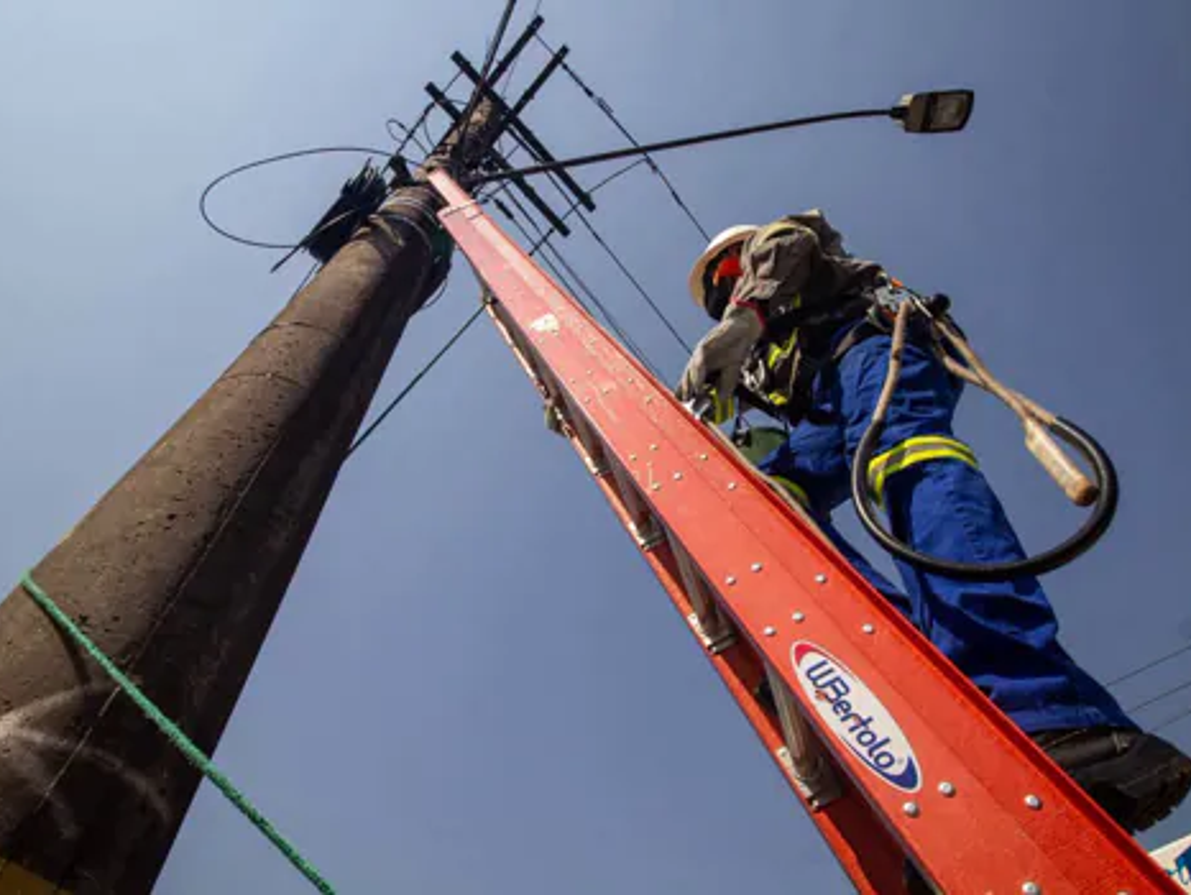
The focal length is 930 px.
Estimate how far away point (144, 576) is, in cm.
166.5
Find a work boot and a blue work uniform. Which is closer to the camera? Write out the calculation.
Work boot: pixel (1123, 770), depth ≈ 135.0 cm
Blue work uniform: pixel (944, 530), depth ≈ 165.7 cm
Comparison: 135.0 < 165.7
Answer: work boot
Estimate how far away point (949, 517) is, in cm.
166.0
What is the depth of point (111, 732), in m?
1.480
